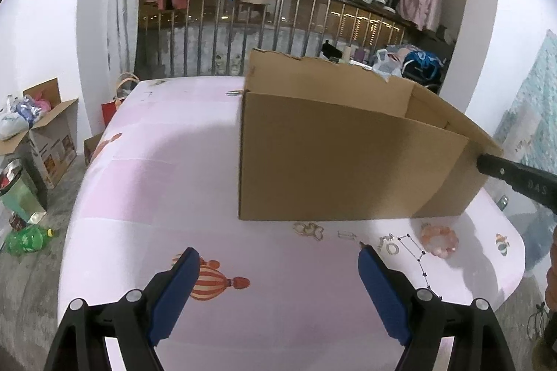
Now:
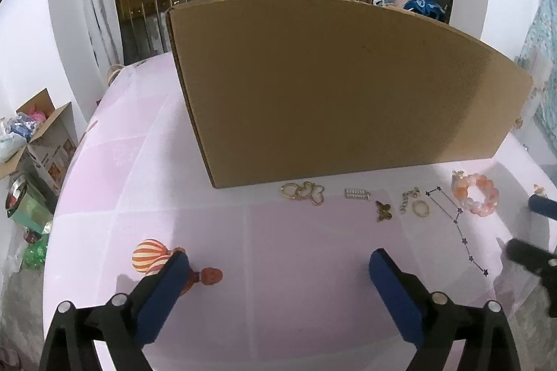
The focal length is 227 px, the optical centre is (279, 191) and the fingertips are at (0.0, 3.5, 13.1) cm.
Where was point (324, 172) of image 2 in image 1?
[323, 218]
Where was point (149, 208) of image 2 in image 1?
[185, 228]
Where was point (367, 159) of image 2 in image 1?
[356, 211]
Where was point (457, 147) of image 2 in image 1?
[428, 205]
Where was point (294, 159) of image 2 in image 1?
[305, 207]
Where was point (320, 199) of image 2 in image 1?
[320, 236]
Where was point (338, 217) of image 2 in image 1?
[332, 250]
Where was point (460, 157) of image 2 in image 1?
[430, 214]
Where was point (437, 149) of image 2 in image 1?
[410, 206]
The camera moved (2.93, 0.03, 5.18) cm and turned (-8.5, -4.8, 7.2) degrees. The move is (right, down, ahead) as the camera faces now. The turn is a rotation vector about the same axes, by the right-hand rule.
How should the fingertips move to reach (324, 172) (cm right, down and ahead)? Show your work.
Match in image 1: (323, 218)
Lens distortion: small
Corrected for the turn = (323, 218) rotated by (8.5, 4.8, -7.2) degrees = (344, 177)
Disparity in x = 344 - 324 = 20 px
Pixels from centre = 344 - 279 = 65 px
Depth = (focal length * move right - pixels from centre * move ahead) / disparity = (227 * 2.93 - 65 * 5.18) / 20 = (665.11 - 336.7) / 20 = 328.41 / 20 = 16.4 cm
Right of the camera = (x - centre x) * depth / focal length = (324 - 279) * 16.4 / 227 = 3.3 cm
Down from the camera = (y - centre y) * depth / focal length = (172 - 191) * 16.4 / 227 = -1.4 cm
Offset = (right, down, depth) - fingertips = (3.3, -1.4, 16.4) - (0.0, 3.5, 13.1) = (3.3, -4.9, 3.3) cm
Between the fingers? no
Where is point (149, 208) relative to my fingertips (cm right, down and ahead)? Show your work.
Match in image 1: (185, 228)
Lens distortion: too large to triangulate
Depth by eye ~ 14.0 cm
Right of the camera ~ -9.1 cm
Down from the camera ~ 1.2 cm
Offset = (right, down, depth) - fingertips = (-9.1, 1.2, 14.0) - (0.0, 3.5, 13.1) = (-9.1, -2.3, 0.9) cm
Between the fingers? no
